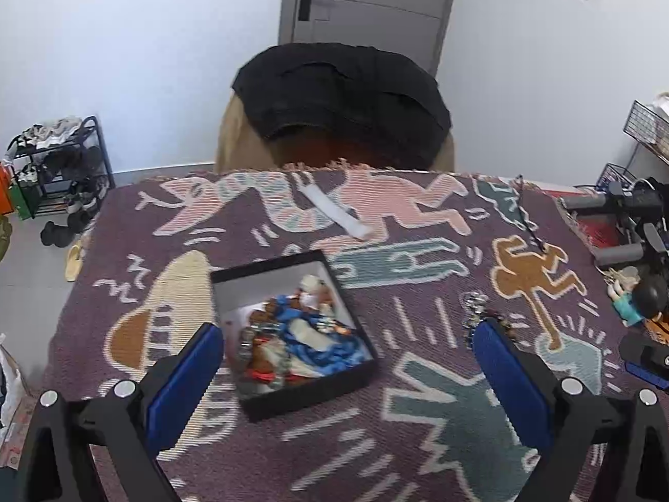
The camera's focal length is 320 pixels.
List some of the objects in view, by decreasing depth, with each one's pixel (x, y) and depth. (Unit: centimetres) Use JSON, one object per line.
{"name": "black jacket", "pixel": [383, 102], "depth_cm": 62.1}
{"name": "white strip", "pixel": [354, 228], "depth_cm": 39.0}
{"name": "black box", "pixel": [233, 289], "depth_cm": 25.9}
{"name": "white strip", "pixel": [367, 445], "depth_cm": 20.9}
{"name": "white strip", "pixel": [291, 434], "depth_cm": 20.8}

